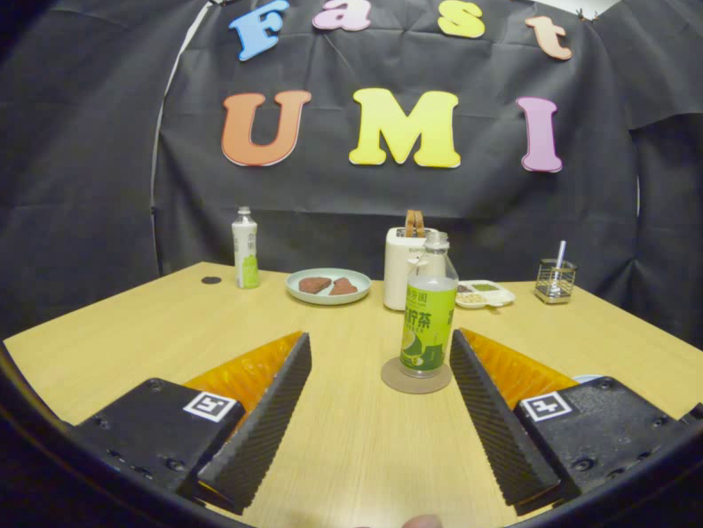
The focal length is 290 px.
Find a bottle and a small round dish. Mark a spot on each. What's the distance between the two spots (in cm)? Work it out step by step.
Bottle: pixel (433, 280), depth ≈ 30.2 cm
Small round dish: pixel (327, 300), depth ≈ 53.2 cm
Gap in the image plane ≈ 19.3 cm
Depth gap = 53.2 − 30.2 = 23.0 cm
Total distance = √(gap in the image plane² + depth gap²) = √(19.3² + 23.0²) = 30.0 cm
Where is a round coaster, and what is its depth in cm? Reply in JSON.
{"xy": [409, 384], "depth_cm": 29.0}
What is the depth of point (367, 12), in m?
0.766
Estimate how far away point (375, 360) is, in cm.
34.8
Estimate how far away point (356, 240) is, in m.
0.811
